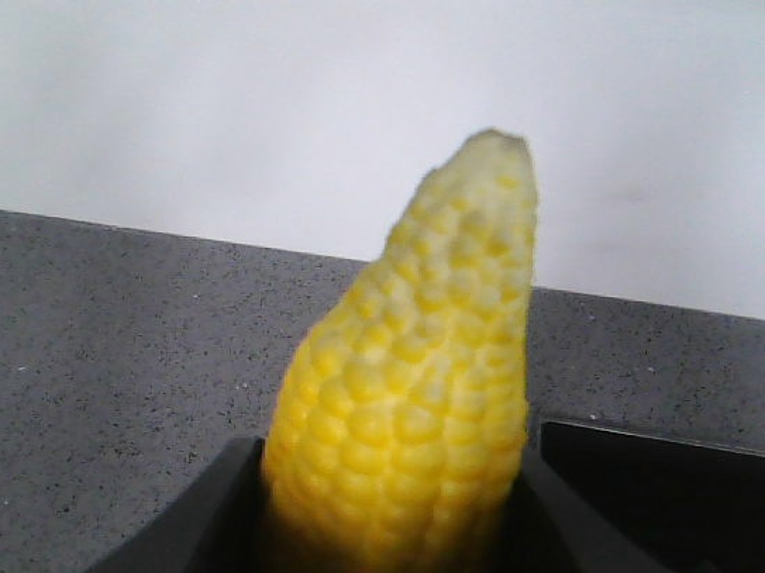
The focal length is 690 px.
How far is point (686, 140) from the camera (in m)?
0.39
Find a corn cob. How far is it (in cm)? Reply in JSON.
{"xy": [395, 446], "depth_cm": 8.9}
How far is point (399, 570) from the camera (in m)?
0.09
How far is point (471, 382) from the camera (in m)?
0.09
